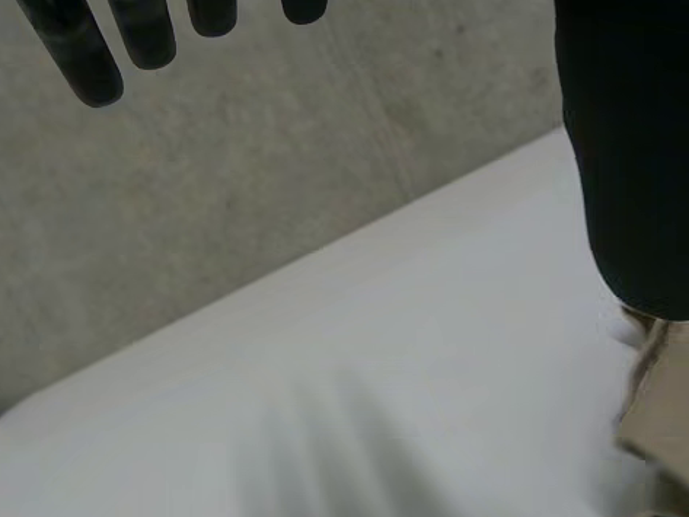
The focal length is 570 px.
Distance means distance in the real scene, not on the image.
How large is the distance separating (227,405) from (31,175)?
0.361 m

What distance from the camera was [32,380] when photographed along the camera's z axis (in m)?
0.670

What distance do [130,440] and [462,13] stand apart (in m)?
0.592

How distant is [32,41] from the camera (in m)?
0.581

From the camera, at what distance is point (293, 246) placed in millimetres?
704

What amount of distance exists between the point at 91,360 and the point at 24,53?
357mm

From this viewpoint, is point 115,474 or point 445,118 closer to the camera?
point 115,474

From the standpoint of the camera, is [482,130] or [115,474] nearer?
[115,474]

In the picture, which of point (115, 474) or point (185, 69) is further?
point (185, 69)

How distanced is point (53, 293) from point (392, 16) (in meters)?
0.514

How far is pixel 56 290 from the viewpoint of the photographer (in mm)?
651

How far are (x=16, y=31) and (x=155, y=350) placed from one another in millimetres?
373

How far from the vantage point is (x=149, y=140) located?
63.5 centimetres

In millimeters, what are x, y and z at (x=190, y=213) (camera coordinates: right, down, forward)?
(-182, -53, 665)

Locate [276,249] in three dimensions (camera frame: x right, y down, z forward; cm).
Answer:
(-8.4, -1.1, 69.9)

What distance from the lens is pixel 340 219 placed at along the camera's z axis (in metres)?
0.710

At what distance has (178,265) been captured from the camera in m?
0.676

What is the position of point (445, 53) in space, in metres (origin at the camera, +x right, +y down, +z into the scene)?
(0.122, -0.252, 0.693)

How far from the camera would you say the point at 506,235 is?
531mm

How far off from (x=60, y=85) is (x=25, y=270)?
213 millimetres

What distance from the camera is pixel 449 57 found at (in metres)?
0.695
